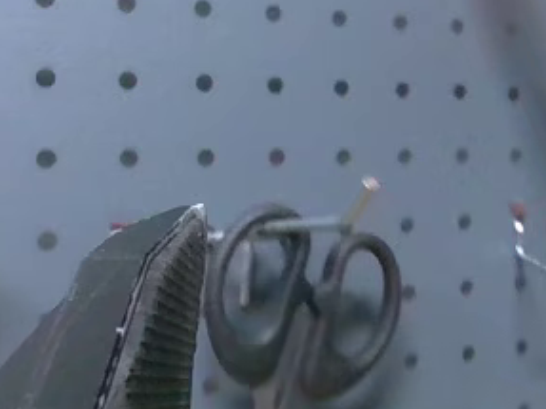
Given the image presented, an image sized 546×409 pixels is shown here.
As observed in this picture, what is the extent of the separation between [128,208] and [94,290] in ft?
0.543

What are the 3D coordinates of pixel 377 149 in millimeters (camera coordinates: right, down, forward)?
(39, -21, 276)

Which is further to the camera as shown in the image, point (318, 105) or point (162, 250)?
point (318, 105)

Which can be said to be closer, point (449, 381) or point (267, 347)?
point (267, 347)

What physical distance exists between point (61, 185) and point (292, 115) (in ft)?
0.268

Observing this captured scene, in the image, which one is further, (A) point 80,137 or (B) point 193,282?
(A) point 80,137

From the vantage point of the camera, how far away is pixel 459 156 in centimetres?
28.9

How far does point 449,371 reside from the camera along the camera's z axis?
0.941 ft

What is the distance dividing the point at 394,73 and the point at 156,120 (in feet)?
0.303

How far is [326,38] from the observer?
269mm

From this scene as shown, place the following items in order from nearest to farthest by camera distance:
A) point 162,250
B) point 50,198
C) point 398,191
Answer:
1. point 162,250
2. point 50,198
3. point 398,191

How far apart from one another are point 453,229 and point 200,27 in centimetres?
12.2

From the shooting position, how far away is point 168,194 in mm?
249

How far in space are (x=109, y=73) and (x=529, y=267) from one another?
18.0cm

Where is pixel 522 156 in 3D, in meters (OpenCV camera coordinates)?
(0.101, -0.019, 0.299)

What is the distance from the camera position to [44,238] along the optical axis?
23.5cm

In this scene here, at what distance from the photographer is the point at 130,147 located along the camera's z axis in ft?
0.801

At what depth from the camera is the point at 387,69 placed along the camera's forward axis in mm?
278

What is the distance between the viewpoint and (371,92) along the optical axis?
0.276 meters

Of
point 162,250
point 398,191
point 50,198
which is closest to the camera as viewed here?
point 162,250

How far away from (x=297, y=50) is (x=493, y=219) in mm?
104

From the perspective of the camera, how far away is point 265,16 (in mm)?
261

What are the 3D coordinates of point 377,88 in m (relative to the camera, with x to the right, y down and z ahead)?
(0.039, -0.043, 0.277)
